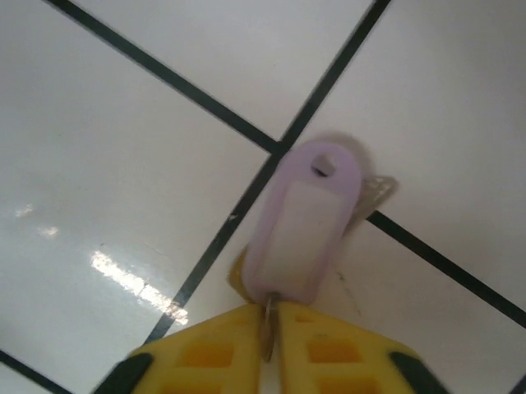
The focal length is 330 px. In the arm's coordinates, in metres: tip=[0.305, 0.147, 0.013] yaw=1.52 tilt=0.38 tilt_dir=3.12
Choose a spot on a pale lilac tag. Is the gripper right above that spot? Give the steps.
Pale lilac tag: at (302, 226)
Where the gripper would land: (269, 315)
Error right in the picture ≈ 0.010 m
Error up in the picture ≈ 0.027 m
Picture right, in the arm's axes = (cos(yaw), sin(yaw)) = (cos(1.52), sin(1.52)) = (0.051, 0.999)
Picture up, in the arm's axes = (-sin(yaw), cos(yaw)) = (-0.999, 0.051)
Move = error right * picture right + error up * picture up = 0.010 * (0.051, 0.999) + 0.027 * (-0.999, 0.051) = (-0.026, 0.011) m
Target = tip + move = (0.305, 0.147) + (-0.026, 0.011) = (0.279, 0.158) m
Distance to move = sqrt((-0.026)^2 + 0.011^2) = 0.028 m
Lined up (within 0.02 m)? 0.028 >= 0.02, so no
